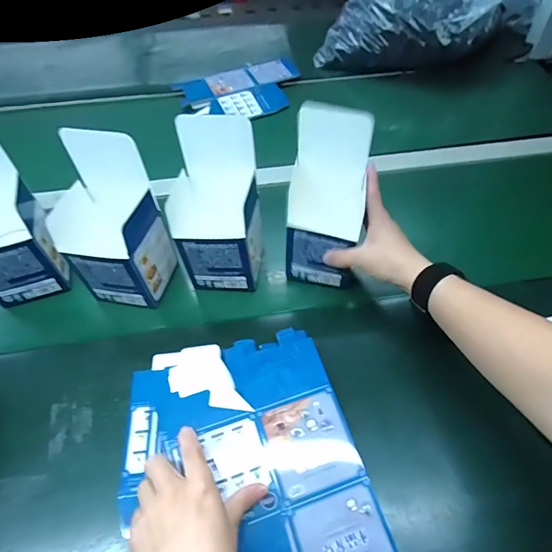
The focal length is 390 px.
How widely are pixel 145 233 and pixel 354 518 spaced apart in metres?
0.360

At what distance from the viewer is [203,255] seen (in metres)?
0.464

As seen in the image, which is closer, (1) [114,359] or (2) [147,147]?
(1) [114,359]

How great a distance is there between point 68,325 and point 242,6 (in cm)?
246.5

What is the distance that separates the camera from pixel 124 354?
1.620ft

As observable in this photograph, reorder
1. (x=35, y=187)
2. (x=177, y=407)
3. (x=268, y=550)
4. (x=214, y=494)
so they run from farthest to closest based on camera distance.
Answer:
(x=35, y=187) > (x=177, y=407) > (x=268, y=550) > (x=214, y=494)

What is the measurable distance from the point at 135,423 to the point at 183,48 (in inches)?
31.72

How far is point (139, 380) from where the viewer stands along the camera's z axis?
0.428 meters

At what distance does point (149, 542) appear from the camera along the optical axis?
10.59 inches

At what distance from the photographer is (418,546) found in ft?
1.059

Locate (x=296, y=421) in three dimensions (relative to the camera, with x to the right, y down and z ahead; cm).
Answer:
(2.1, 14.3, 37.2)

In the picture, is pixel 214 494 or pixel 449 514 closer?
pixel 214 494

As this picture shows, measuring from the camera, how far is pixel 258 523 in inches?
12.95

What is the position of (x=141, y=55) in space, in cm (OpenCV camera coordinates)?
(-27.9, -45.8, 89.1)

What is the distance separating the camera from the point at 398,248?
1.313 ft

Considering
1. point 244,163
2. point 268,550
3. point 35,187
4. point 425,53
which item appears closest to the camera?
point 268,550

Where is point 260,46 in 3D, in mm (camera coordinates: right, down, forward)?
(-29, -493, 902)

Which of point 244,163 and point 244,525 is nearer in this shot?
point 244,525

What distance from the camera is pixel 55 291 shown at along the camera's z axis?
51.1 cm

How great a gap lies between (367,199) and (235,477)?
31.4 centimetres

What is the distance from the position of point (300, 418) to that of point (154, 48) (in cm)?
87.3

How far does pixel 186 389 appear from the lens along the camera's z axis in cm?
39.8

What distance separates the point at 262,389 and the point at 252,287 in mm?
149
